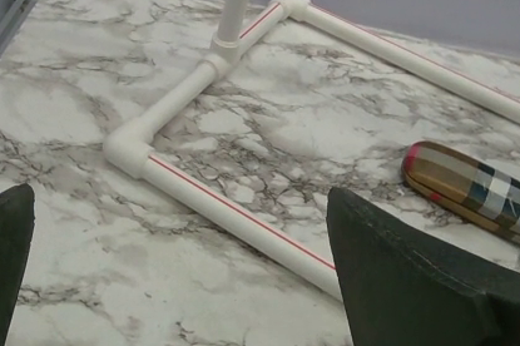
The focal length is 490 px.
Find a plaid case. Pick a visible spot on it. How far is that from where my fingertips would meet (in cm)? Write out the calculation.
Where the fingertips would meet: pixel (179, 197), depth ≈ 14.9 cm
Plaid case: pixel (466, 186), depth ≈ 48.7 cm
Ahead = object depth - fingertip depth = 48.7 - 14.9 = 33.8 cm
Right of the fingertips ≈ 27.1 cm
Down from the fingertips ≈ 3.2 cm
Total distance = sqrt(ahead^2 + right^2 + down^2) = sqrt(33.8^2 + 27.1^2 + 3.2^2) = 43.4 cm
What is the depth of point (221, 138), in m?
0.529
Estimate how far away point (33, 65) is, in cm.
56.4
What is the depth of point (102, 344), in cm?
36.2
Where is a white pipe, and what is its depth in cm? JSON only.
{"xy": [338, 28], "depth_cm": 69.1}
